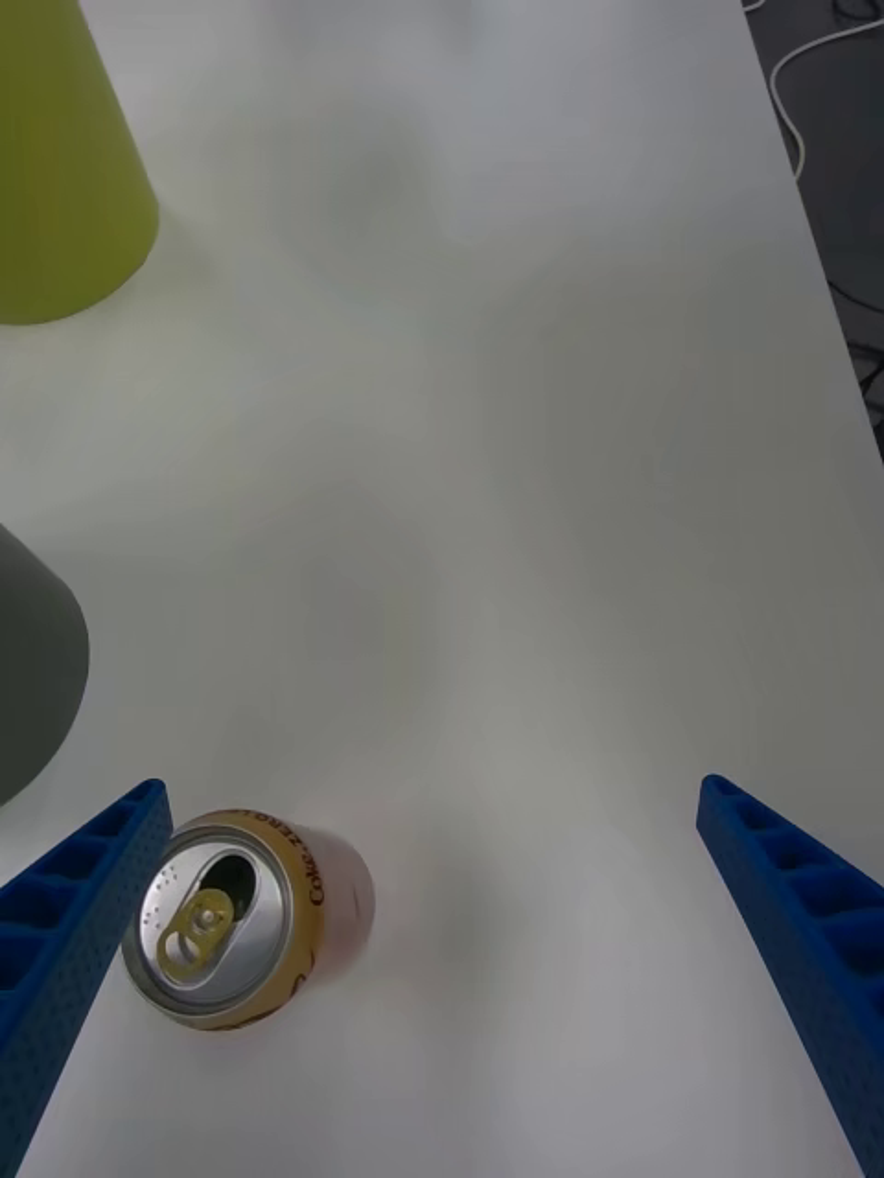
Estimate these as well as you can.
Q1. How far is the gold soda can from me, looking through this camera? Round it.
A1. 9 inches.

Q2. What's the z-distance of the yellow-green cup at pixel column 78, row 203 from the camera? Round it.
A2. 17 inches.

